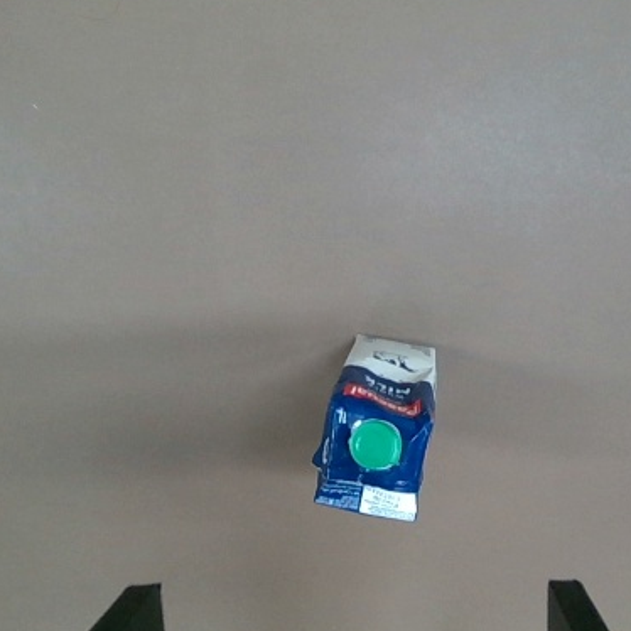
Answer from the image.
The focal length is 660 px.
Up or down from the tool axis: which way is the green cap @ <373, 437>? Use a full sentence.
For pointing at the green cap @ <373, 437>, the required vertical shift in the tool frame is down.
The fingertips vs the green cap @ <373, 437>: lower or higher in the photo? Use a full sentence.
The fingertips are lower in the photo.
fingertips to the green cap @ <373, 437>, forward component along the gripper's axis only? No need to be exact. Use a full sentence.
Along where the gripper points, the separation between its tips and the green cap @ <373, 437> is 10 inches.
